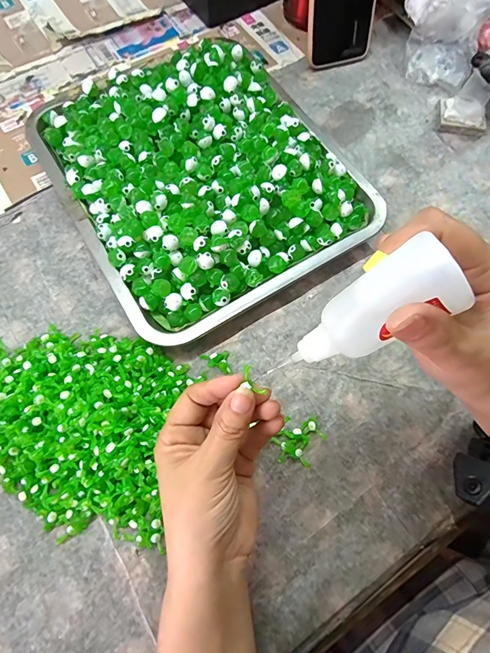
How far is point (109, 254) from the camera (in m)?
0.334
